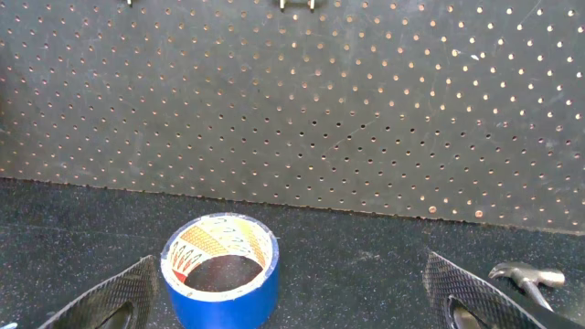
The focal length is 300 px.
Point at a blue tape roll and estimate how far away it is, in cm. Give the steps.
Location: (236, 309)
Edges: (162, 270), (278, 270)
Span in the image = 278 - 162 = 116 px
True span ~ 8.5 cm
Distance = focal length * true span / span in the image = 300 * 8.5 / 116 = 22.0 cm
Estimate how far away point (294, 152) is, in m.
0.333
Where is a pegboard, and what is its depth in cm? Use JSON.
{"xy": [380, 106], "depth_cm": 30.2}
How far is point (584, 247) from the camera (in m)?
0.312
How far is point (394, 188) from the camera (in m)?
0.334
